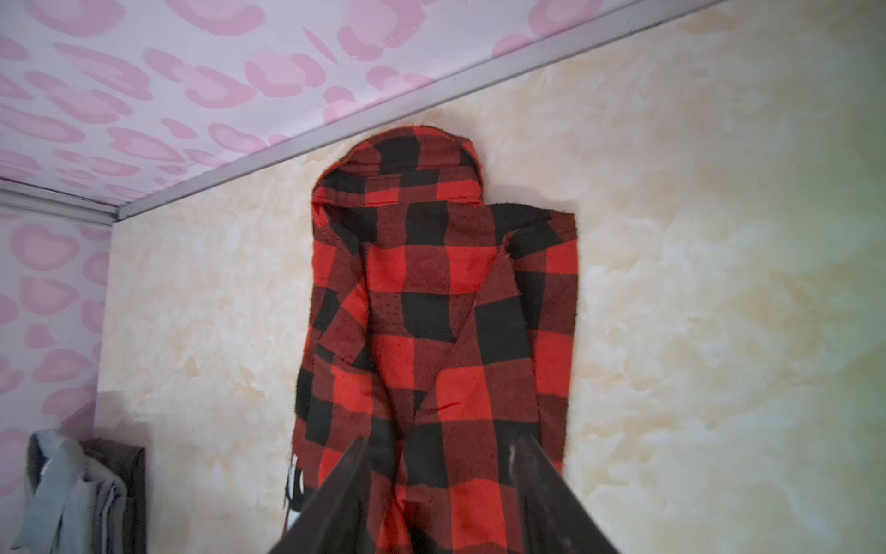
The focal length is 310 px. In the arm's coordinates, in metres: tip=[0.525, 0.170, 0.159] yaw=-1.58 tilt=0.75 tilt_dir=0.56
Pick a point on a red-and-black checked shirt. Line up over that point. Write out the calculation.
Red-and-black checked shirt: pixel (438, 362)
Going straight down, the gripper lands at: (522, 384)
Gap right in the picture ~ -0.070 m
Gap up in the picture ~ 0.009 m
Picture right, in the arm's axes = (cos(yaw), sin(yaw)) = (cos(-1.58), sin(-1.58)) = (-0.009, -1.000)
Picture up, in the arm's axes = (-sin(yaw), cos(yaw)) = (1.000, -0.009)
Move = gap right * picture right + gap up * picture up = -0.070 * (-0.009, -1.000) + 0.009 * (1.000, -0.009) = (0.010, 0.070) m
Target = tip + move = (0.525, 0.170) + (0.010, 0.070) = (0.535, 0.240) m
Length of the move = sqrt(0.010**2 + 0.070**2) = 0.071 m
Lined up before moving (within 0.02 m)? 0.071 >= 0.02, so no
